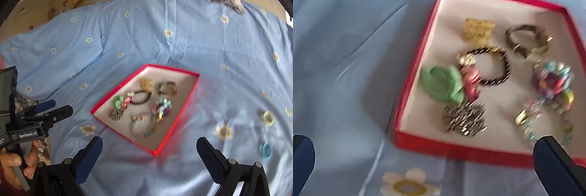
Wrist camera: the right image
the gold brooch near (478, 28) depth from viewpoint:
326 mm
the gold brooch near (478, 28) measured width:
39 mm
depth of the red tray near (419, 60):
281 mm
the gold brooch near (478, 28) → the red tray near (419, 60) length:
95 mm
